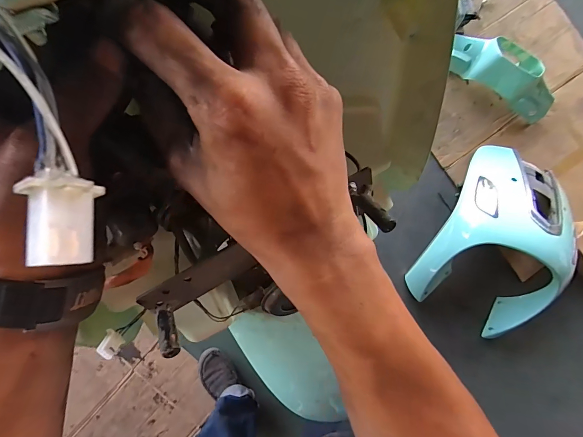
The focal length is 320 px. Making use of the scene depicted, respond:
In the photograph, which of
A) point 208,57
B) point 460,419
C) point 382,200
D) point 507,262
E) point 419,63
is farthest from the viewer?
point 507,262

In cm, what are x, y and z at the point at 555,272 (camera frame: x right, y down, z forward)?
(79.4, 16.1, 96.8)

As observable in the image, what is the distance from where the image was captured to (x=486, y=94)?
116.9 centimetres

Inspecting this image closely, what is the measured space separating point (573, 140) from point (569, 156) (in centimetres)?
6.7

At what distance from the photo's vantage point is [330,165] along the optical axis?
151 mm

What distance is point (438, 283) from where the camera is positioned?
106.1cm

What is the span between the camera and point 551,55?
120.4 centimetres

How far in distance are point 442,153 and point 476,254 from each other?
14.93 inches

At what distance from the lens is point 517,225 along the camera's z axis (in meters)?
0.965

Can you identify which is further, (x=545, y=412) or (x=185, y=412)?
(x=545, y=412)

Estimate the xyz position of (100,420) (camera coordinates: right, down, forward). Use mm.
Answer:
(-598, 632, 1008)

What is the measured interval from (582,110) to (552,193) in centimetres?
48.1

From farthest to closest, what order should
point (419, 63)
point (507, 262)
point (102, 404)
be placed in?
point (507, 262) → point (102, 404) → point (419, 63)

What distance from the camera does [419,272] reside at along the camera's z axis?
107.9 centimetres

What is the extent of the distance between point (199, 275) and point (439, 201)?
3.416 feet

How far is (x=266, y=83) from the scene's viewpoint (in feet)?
0.395

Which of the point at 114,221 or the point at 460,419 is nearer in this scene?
the point at 460,419

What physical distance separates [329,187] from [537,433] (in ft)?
5.018

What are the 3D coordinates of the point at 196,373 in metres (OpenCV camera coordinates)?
(-0.313, 0.511, 1.063)

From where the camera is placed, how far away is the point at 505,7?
1.223 metres

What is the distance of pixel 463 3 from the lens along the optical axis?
3.559 feet

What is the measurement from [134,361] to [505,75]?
61.34 inches

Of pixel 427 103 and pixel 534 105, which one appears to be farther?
pixel 534 105
